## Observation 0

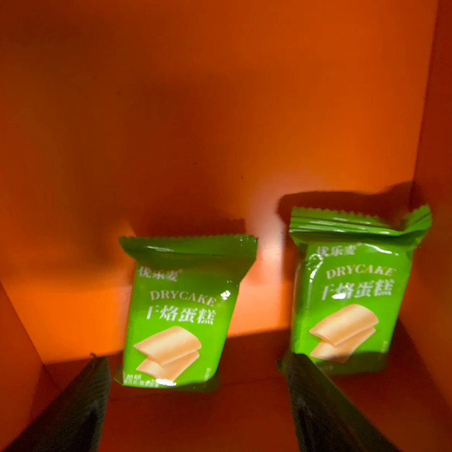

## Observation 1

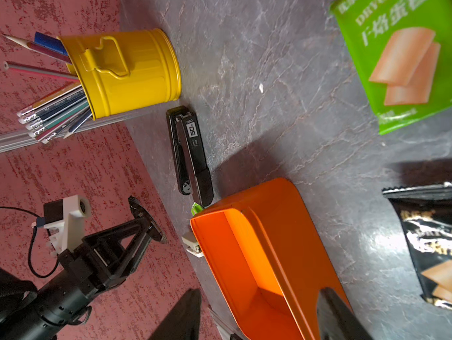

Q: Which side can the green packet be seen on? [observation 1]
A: right
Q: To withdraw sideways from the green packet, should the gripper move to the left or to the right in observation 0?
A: left
